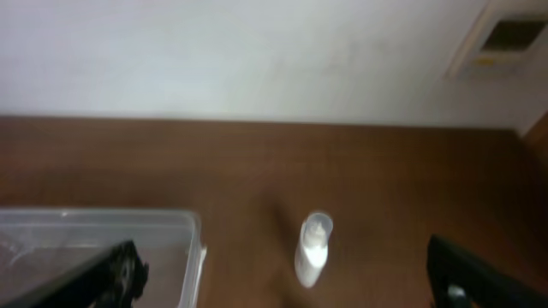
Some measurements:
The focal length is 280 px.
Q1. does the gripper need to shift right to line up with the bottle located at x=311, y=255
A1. yes

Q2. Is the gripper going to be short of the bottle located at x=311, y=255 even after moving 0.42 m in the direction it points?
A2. no

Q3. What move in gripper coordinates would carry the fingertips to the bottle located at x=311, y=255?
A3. 0.047 m to the right / 0.180 m down / 0.182 m forward

